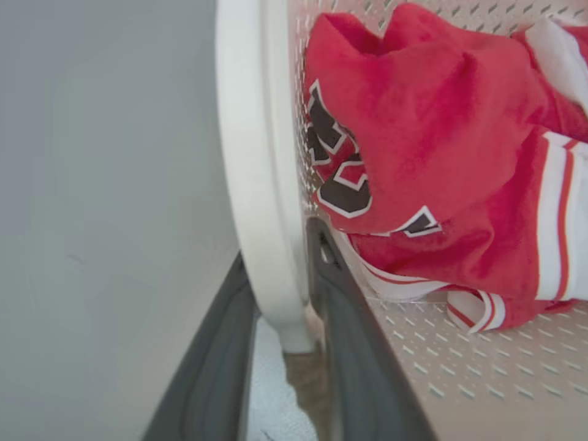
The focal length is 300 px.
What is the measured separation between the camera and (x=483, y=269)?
0.149m

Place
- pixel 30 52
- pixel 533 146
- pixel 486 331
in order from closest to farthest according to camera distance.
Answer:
pixel 533 146 < pixel 486 331 < pixel 30 52

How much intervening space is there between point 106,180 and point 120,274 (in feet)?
0.227

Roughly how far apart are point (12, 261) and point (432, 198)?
0.281 metres

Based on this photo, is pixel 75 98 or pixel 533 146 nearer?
pixel 533 146

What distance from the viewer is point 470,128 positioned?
0.111 m

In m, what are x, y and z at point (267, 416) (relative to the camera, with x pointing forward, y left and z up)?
(0.206, 0.019, -0.135)

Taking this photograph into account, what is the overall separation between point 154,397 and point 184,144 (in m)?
0.184

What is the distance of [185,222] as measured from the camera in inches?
8.30

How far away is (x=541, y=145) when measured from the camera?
14.2 centimetres

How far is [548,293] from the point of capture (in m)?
0.147

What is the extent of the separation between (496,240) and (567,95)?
0.088 metres

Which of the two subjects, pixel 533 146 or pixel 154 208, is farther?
pixel 154 208

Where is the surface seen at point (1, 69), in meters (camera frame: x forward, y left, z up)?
(0.205, 0.227, 0.117)

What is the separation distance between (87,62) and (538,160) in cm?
29.3

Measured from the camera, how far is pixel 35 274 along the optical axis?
20.6 cm

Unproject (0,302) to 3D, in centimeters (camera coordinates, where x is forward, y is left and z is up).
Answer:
(20.5, 22.0, -6.3)

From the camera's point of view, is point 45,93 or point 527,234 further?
point 45,93

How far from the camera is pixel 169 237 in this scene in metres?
0.210

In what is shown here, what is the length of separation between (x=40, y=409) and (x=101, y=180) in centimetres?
17.7

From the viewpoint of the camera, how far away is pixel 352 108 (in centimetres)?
10.9

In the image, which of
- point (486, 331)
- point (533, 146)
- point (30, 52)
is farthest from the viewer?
point (30, 52)

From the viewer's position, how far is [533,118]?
143 millimetres
